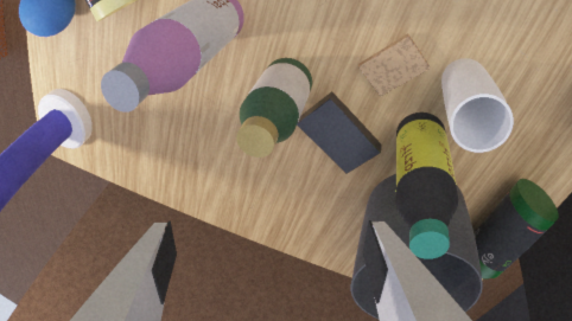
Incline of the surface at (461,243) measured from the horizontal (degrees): 89
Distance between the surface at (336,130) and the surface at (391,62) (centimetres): 9.0
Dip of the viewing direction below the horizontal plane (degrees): 51
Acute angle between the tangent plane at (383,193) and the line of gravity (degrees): 5
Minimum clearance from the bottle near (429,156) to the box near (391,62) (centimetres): 3.6
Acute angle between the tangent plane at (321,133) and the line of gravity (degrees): 90
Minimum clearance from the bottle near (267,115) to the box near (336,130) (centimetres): 1.2
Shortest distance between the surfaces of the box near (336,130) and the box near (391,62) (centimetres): 3.7
